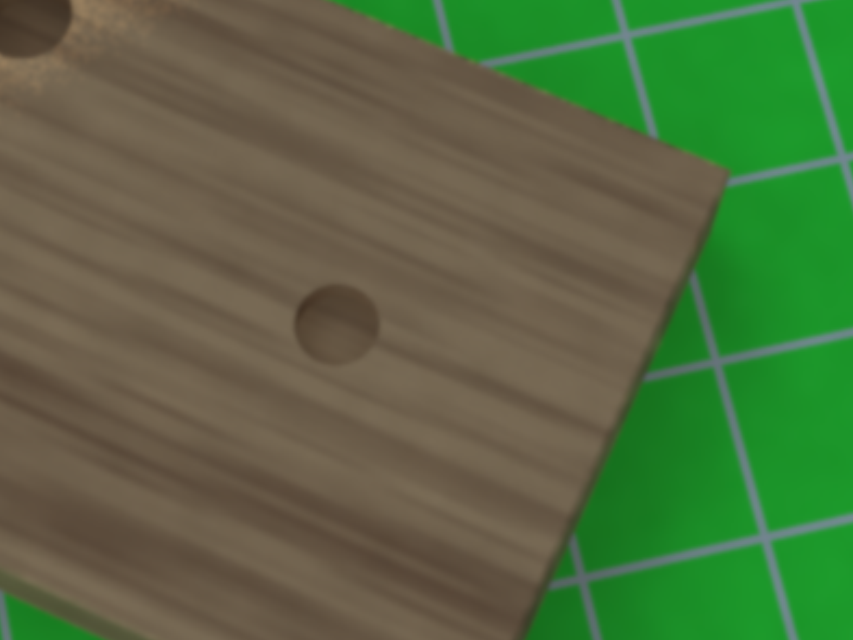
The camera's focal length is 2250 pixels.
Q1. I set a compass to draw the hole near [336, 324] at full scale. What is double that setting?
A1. about 0.9cm

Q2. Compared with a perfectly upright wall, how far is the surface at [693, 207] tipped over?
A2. about 90°

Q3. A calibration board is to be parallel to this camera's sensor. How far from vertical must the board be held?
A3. about 72°

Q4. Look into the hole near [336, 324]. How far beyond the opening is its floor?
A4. about 0.4cm

